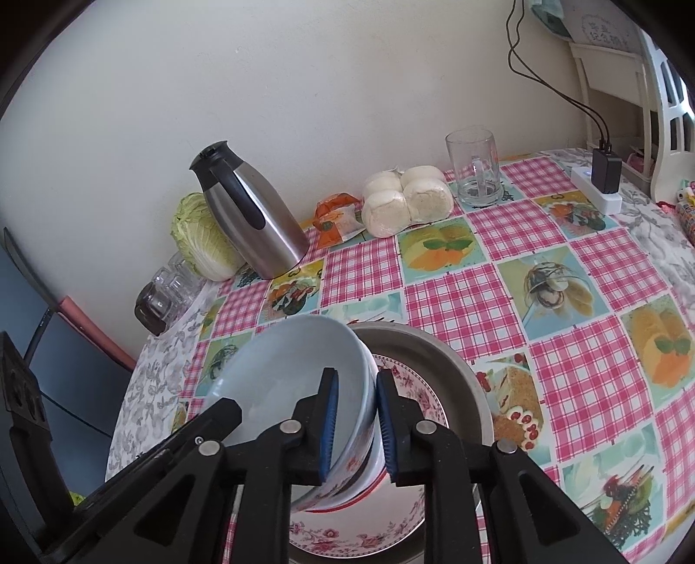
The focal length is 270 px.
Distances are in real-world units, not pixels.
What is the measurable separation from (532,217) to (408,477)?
39.7 centimetres

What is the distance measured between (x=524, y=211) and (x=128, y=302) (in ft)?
4.444

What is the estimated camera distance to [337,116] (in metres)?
0.446

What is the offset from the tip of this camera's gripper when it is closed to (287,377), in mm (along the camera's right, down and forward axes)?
(-41, 7, 27)

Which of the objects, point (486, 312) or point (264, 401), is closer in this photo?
point (264, 401)

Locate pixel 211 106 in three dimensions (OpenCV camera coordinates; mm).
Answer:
(-309, -436, 399)

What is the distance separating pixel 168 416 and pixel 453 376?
0.484m

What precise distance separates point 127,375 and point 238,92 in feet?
5.038

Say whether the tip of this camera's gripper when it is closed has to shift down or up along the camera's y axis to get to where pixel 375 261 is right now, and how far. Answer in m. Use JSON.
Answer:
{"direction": "up", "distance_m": 0.102}

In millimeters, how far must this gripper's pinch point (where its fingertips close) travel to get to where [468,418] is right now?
96

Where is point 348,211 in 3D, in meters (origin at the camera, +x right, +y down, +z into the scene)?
(-0.007, -0.174, 0.469)

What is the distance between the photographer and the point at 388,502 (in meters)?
0.160

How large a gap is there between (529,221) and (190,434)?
0.438 meters

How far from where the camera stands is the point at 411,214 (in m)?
0.390

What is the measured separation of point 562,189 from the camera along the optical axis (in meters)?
0.325

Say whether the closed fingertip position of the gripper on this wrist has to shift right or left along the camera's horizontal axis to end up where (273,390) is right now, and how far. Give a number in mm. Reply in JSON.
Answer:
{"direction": "left", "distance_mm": 51}

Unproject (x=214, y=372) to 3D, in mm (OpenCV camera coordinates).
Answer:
(-232, 112, 397)

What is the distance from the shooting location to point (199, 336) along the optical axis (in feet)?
1.602

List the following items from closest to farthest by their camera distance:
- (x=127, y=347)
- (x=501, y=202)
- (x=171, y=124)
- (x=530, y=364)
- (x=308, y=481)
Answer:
(x=308, y=481) → (x=530, y=364) → (x=501, y=202) → (x=171, y=124) → (x=127, y=347)

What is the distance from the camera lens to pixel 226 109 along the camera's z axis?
1.349 ft

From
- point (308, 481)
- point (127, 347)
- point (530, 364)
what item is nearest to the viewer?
point (308, 481)

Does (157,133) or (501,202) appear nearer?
(501,202)

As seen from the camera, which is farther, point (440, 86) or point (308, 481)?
point (440, 86)

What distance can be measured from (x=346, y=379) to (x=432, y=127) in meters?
0.551

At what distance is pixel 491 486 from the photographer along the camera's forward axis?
55 mm

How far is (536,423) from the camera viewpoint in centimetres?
17.7

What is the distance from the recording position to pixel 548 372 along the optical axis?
198 millimetres
